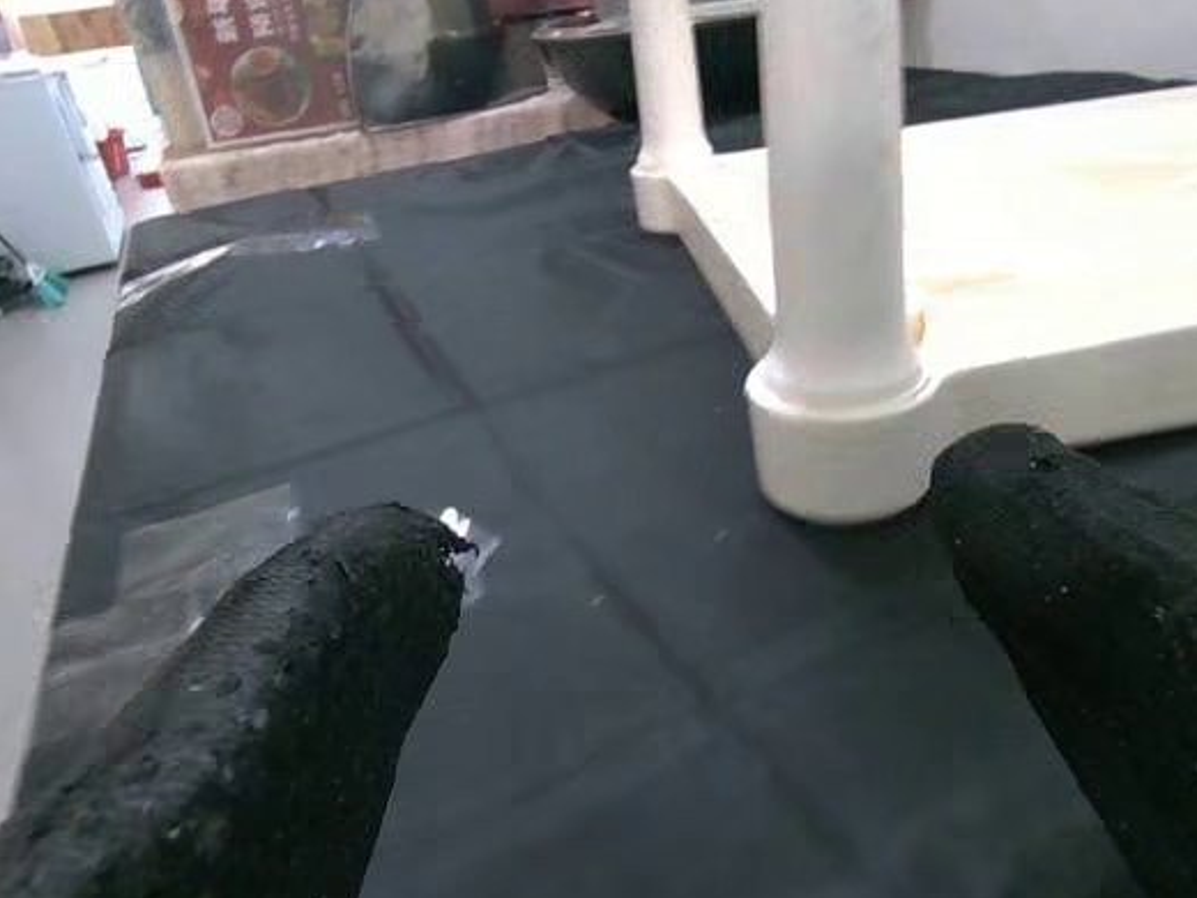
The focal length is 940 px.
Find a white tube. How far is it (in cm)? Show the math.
Position in the image: (671, 116)
Opposite edges: (633, 57), (693, 53)
Apparent size = sqrt((693 - 633)**2 + (57 - 53)**2) = 60 px
Physical size ~ 3.4 cm
Distance from the camera = focal length * physical size / apparent size = 940 * 3.4 / 60 = 53.3 cm
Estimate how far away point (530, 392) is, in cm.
37.5
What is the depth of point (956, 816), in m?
0.175
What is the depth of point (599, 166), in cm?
72.8
